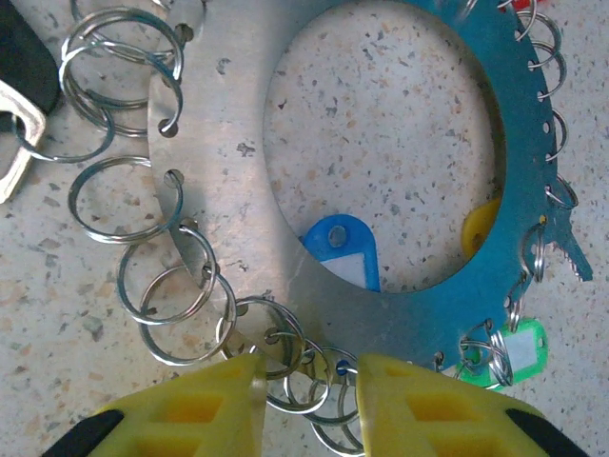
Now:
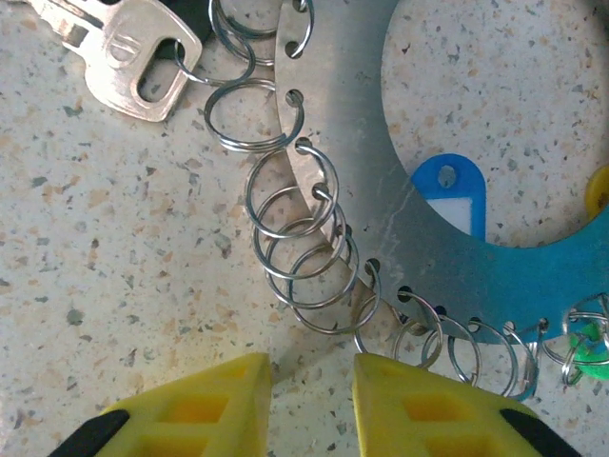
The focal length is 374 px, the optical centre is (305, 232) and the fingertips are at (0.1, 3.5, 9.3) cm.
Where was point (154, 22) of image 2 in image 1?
out of view
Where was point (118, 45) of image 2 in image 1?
out of view
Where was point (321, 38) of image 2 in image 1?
[197, 113]
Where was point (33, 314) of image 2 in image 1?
out of view
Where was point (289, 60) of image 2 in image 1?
[164, 139]
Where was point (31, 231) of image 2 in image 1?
out of view
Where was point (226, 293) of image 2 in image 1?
[101, 377]
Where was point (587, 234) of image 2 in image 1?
[470, 268]
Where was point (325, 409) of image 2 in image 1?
out of view
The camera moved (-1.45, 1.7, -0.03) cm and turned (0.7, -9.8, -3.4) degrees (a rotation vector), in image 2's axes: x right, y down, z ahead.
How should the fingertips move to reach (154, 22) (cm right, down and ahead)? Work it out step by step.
Match in image 1: out of view, so can't triangulate
Estimated depth ≈ 8.3 cm
Right of the camera = (x - centre x) × depth / focal length = (154 - 305) × 8.3 / 374 = -3.4 cm
Down from the camera = (y - centre y) × depth / focal length = (22 - 232) × 8.3 / 374 = -4.7 cm
From the fingertips = (right, down, depth) - fingertips = (-3.4, -4.7, 8.3) - (0.1, 3.5, 9.3) = (-3.5, -8.2, -1.0) cm
If I closed now, would that point be between the fingertips? no
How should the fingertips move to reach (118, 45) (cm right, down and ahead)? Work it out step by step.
Match in image 1: out of view, so can't triangulate
Estimated depth ≈ 8.1 cm
Right of the camera = (x - centre x) × depth / focal length = (118 - 305) × 8.1 / 374 = -4.0 cm
Down from the camera = (y - centre y) × depth / focal length = (45 - 232) × 8.1 / 374 = -4.0 cm
From the fingertips = (right, down, depth) - fingertips = (-4.0, -4.0, 8.1) - (0.1, 3.5, 9.3) = (-4.1, -7.5, -1.2) cm
If I closed now, would that point be between the fingertips? no
